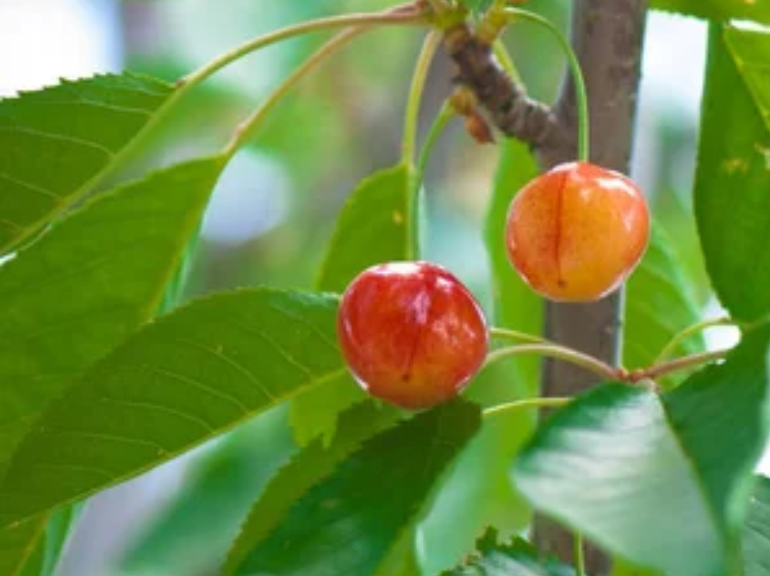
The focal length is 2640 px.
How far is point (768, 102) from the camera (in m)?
0.436
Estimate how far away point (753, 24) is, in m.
0.438
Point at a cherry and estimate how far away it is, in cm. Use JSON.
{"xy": [412, 334], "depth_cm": 37.7}
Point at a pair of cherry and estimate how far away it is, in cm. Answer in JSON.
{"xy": [445, 318], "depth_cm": 38.0}
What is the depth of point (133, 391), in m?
0.397
